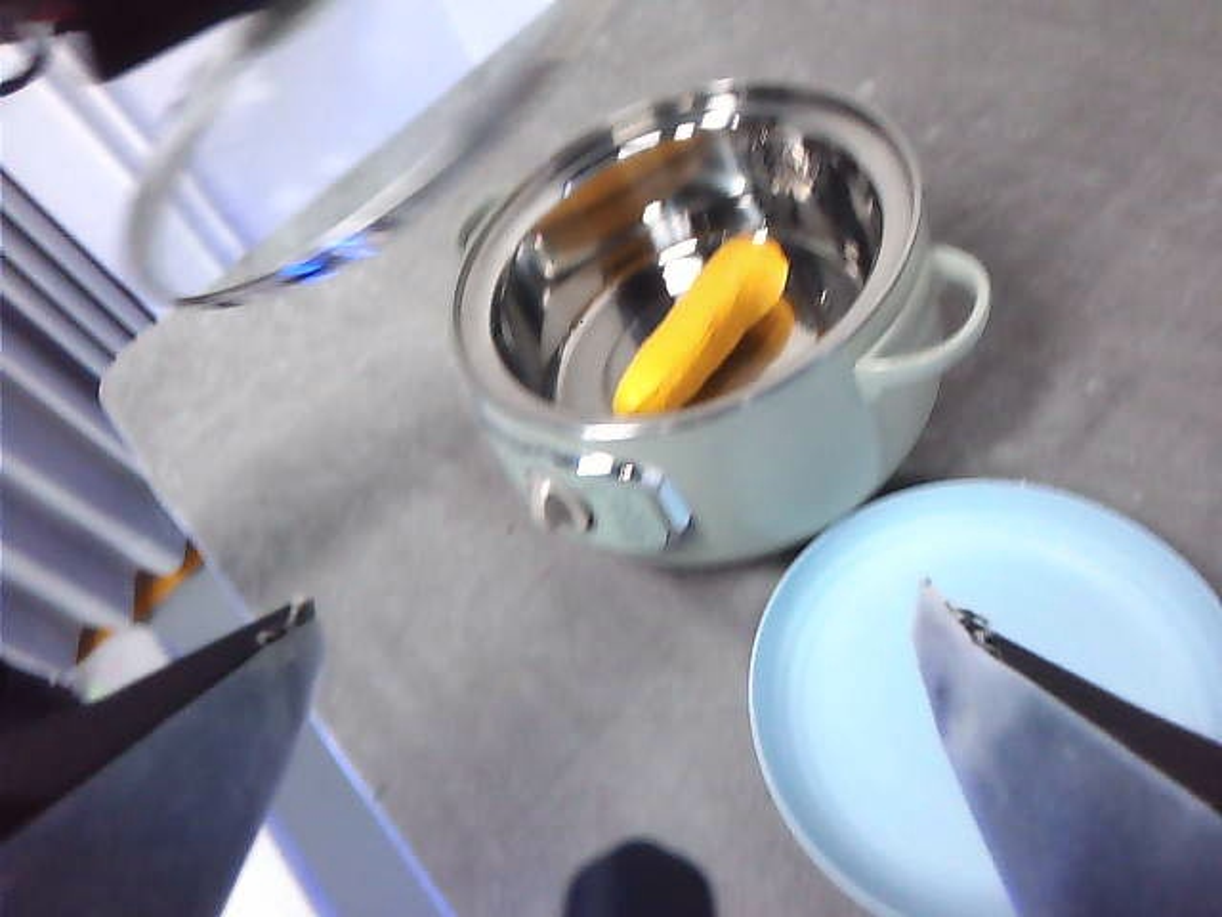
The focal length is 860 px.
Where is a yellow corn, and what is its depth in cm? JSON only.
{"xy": [705, 321], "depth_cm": 45.8}
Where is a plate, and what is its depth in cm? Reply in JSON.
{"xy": [865, 684], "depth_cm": 40.1}
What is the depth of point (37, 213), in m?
1.289
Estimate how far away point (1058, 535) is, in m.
0.403
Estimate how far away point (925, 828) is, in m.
0.361
